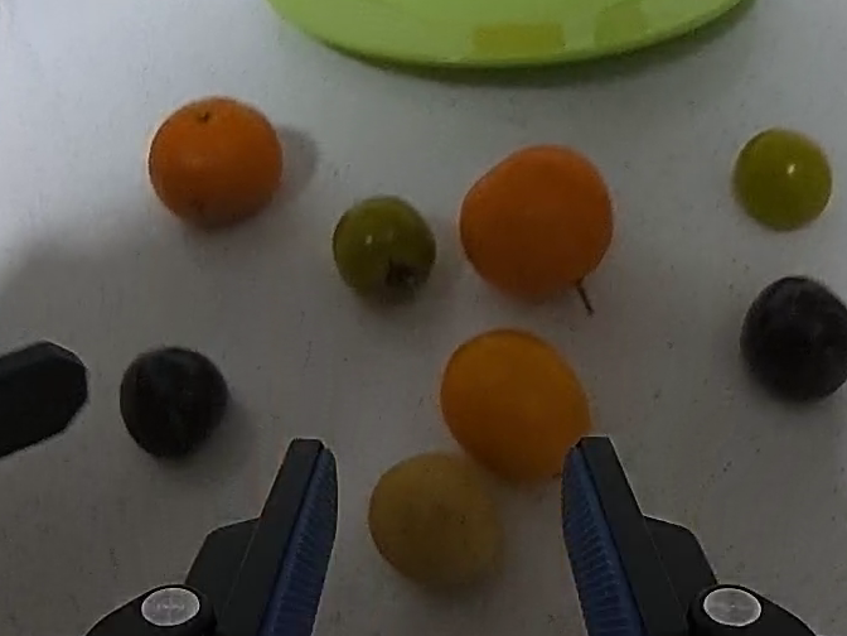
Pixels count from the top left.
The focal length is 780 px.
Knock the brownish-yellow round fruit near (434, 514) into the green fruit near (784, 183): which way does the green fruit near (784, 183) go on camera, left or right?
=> right
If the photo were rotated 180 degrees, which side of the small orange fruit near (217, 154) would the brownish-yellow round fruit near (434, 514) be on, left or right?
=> left
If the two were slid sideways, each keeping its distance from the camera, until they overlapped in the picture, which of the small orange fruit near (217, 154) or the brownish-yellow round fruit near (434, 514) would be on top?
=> the brownish-yellow round fruit
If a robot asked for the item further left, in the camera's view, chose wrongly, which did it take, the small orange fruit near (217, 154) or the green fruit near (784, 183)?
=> the green fruit
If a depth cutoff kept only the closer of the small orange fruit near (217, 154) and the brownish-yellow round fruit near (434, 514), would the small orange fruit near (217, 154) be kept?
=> no
